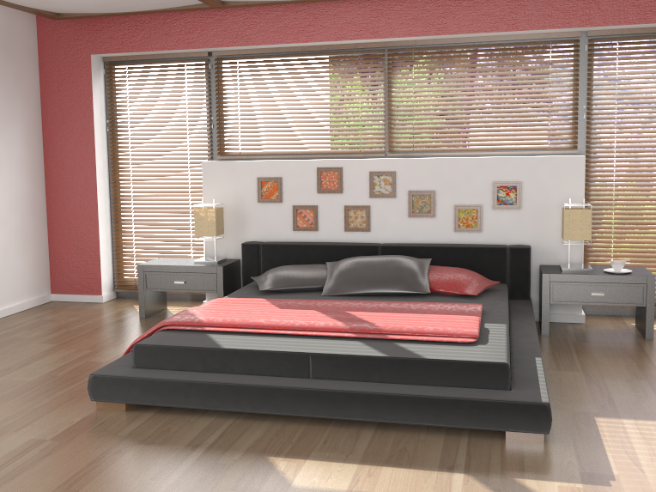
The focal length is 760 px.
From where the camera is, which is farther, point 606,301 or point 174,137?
point 174,137

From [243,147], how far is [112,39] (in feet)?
4.59

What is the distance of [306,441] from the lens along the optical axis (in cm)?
334

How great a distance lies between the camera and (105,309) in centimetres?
623

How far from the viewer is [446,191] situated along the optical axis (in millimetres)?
5664

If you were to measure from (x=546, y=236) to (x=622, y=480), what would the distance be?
2.81 m

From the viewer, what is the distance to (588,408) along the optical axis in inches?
148

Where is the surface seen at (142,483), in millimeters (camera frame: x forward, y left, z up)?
(2926, 713, -916)

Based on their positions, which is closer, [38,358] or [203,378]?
[203,378]

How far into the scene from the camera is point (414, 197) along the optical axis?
5.72 meters

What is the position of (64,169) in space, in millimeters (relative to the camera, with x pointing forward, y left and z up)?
(6456, 2258, 656)

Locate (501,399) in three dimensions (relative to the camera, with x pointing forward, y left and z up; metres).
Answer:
(3.31, -0.74, -0.66)

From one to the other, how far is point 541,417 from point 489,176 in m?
2.64

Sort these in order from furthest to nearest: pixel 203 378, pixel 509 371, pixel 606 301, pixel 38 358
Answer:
pixel 606 301
pixel 38 358
pixel 203 378
pixel 509 371

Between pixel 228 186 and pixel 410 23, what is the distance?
1.88m

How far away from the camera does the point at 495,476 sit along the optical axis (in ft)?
9.79

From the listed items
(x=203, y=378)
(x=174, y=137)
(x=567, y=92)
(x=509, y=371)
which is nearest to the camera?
(x=509, y=371)

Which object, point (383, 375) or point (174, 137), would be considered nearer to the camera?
point (383, 375)

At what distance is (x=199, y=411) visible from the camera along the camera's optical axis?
3738 mm

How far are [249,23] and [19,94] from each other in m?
1.98

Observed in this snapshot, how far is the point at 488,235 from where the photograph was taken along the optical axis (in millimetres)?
5635

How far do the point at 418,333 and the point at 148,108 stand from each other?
3.62m

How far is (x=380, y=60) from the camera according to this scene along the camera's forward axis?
19.4 ft
